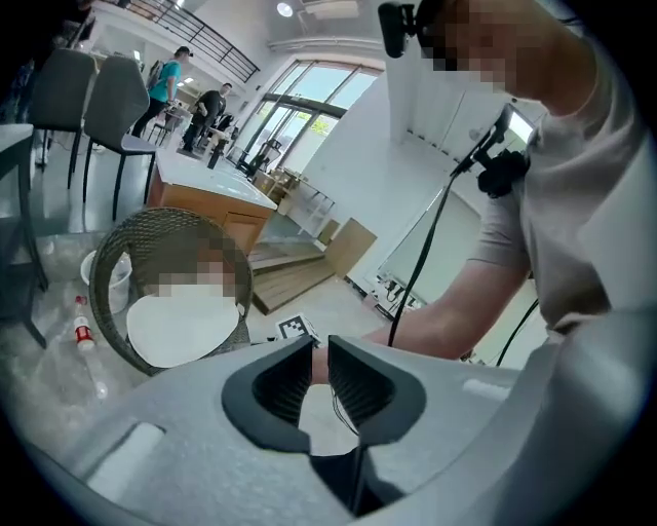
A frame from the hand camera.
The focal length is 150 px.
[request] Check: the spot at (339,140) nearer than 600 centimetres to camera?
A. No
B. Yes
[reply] B
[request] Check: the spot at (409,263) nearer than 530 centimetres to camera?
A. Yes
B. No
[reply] A
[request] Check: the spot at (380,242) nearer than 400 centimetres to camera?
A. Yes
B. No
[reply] A
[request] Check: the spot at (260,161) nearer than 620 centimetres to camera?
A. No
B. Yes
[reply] B
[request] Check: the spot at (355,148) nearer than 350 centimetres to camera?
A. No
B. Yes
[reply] B
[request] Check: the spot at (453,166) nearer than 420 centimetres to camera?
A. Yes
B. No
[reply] A
